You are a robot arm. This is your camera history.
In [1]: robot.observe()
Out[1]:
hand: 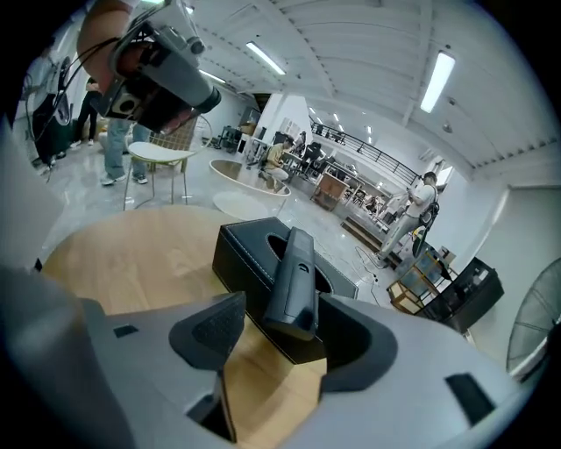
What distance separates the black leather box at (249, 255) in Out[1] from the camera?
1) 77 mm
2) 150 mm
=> 2
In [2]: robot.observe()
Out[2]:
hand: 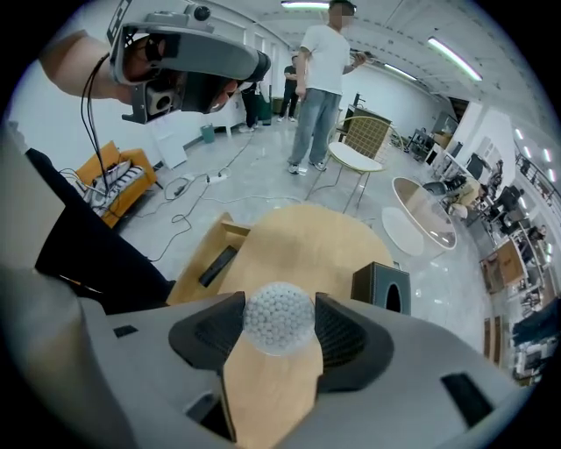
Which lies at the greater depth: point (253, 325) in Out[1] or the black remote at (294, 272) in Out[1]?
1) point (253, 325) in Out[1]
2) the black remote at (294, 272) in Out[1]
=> 1
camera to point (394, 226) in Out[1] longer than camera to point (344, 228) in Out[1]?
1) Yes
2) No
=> 2
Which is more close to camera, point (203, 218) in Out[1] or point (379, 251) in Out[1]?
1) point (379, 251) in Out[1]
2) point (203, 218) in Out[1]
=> 2
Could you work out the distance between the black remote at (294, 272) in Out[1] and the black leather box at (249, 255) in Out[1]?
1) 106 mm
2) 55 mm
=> 2
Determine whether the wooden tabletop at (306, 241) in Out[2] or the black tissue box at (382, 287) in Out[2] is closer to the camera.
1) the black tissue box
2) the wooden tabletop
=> 1
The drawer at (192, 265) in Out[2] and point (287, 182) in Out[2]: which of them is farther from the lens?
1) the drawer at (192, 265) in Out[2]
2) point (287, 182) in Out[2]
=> 2
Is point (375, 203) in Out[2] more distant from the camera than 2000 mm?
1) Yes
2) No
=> 2
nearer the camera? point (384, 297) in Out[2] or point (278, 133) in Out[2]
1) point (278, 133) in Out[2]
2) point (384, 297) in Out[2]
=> 2
